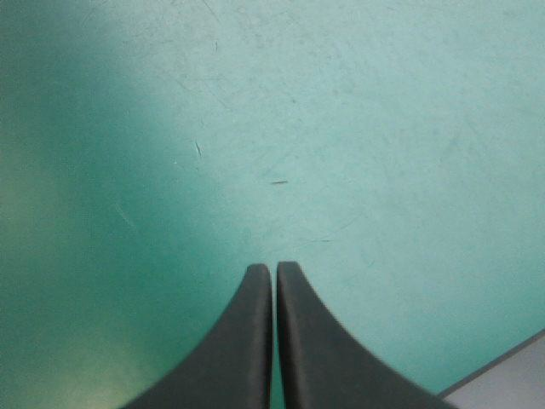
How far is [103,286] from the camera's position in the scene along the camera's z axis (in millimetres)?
218

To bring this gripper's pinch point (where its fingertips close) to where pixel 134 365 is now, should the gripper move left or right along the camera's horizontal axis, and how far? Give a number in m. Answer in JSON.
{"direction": "left", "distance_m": 0.067}

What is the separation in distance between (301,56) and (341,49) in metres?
0.026

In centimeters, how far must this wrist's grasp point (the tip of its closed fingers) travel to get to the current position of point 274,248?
10.3

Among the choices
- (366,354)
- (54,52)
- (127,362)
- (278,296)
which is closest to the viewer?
(366,354)

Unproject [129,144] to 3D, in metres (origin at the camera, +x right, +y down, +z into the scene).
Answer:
(-0.080, -0.023, 0.243)

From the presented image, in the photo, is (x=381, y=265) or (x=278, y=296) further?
(x=381, y=265)

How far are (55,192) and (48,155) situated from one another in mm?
23

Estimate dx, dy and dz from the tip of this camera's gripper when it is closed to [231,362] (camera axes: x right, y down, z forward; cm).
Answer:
(-0.8, -0.1, -4.9)

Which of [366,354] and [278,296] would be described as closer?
[366,354]

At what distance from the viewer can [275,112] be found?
0.815 feet

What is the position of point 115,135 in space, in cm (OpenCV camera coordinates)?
(-8.9, -2.8, 24.5)

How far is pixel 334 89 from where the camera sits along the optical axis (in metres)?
0.253

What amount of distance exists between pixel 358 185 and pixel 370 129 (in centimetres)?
3.5

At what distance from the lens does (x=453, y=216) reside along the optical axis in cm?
22.6

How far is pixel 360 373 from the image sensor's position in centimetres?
6.6

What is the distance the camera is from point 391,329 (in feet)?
0.686

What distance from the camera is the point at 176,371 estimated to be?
6.9cm

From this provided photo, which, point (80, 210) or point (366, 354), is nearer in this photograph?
point (366, 354)

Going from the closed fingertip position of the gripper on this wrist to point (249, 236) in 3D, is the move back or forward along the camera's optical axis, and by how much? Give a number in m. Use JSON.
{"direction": "forward", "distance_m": 0.105}

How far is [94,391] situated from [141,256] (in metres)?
0.066

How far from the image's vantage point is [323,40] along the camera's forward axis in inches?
10.37

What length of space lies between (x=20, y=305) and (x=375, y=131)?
211 mm

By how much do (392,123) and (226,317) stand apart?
7.37 inches

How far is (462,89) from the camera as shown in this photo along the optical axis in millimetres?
250

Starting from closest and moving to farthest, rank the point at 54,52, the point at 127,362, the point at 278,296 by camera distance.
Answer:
the point at 278,296
the point at 127,362
the point at 54,52

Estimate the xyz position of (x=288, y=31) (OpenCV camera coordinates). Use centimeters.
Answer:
(1.2, -9.6, 26.6)
